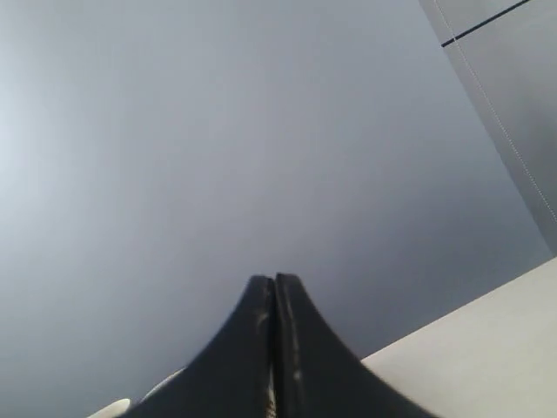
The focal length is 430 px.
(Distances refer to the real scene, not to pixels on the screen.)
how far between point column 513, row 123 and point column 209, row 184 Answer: About 72.6 centimeters.
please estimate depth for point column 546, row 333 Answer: About 51.8 centimeters.
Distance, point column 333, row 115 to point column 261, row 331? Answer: About 94.6 centimeters.
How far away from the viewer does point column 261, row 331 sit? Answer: About 8.7 centimeters.
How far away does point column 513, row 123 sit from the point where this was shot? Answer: About 101.1 centimeters.
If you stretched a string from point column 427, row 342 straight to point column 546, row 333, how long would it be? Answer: About 16.1 centimeters.
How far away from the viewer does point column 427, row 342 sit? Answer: About 63.2 centimeters.
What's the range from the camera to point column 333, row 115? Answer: About 100.0 centimeters.
